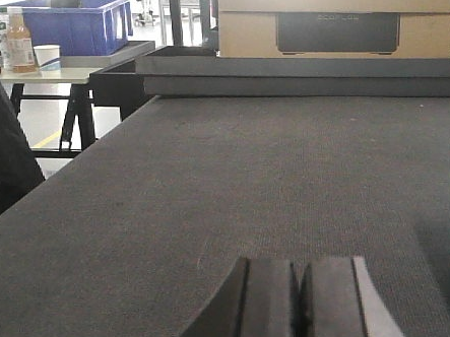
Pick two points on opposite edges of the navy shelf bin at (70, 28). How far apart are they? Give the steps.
Physical size ≈ 14.3 cm
Endpoints: (69, 8), (72, 56)
Size in the image = √((72 − 69)² + (56 − 8)²) = 48 px
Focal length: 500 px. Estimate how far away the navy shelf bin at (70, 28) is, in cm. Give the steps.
Distance = focal length × physical size / size in the image = 500 × 14.3 / 48 = 149.0 cm
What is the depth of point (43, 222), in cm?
52.1
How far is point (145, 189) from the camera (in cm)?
59.9
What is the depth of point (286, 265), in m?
0.101
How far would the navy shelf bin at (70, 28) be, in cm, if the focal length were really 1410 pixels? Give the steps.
Distance = focal length × physical size / size in the image = 1410 × 14.3 / 48 = 420.1 cm
